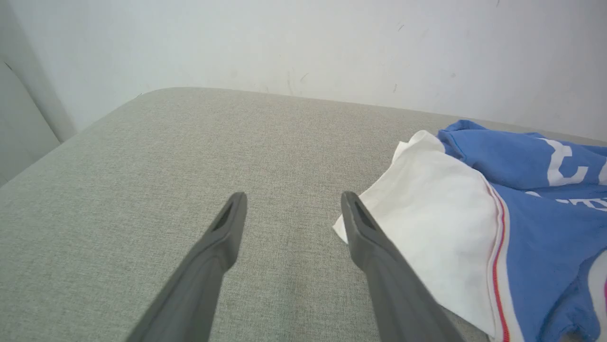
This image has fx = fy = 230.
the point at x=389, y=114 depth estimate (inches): 15.9
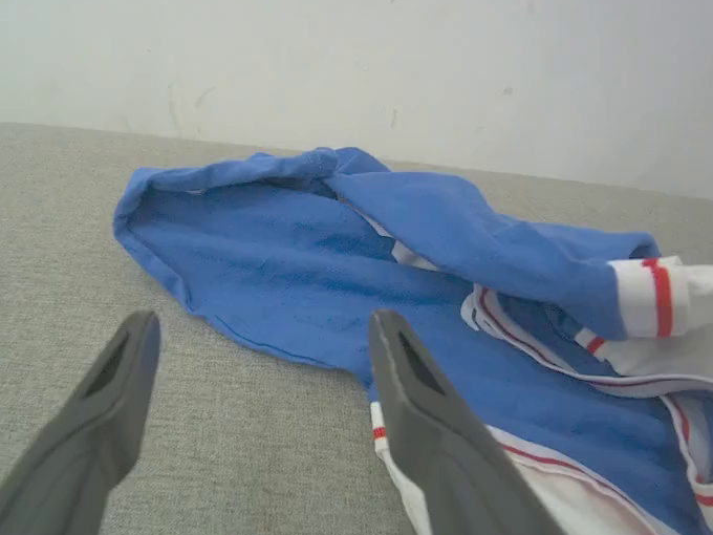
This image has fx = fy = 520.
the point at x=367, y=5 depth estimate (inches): 22.0
